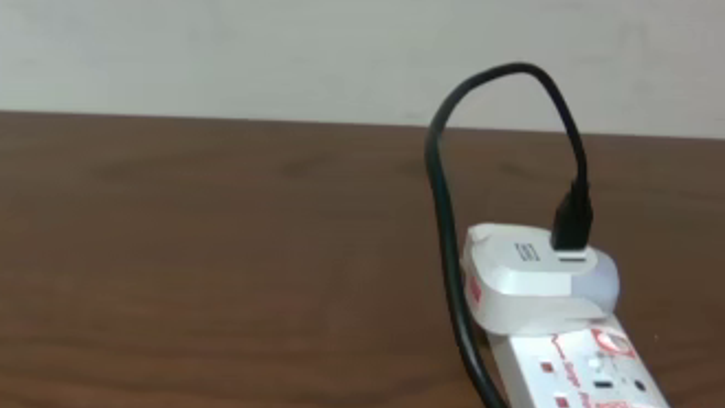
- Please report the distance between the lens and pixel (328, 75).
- About 60.4 centimeters.
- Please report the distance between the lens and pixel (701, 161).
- About 58.7 centimeters.
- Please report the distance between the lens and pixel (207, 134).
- About 57.4 centimeters.
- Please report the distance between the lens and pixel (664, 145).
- About 61.0 centimeters.
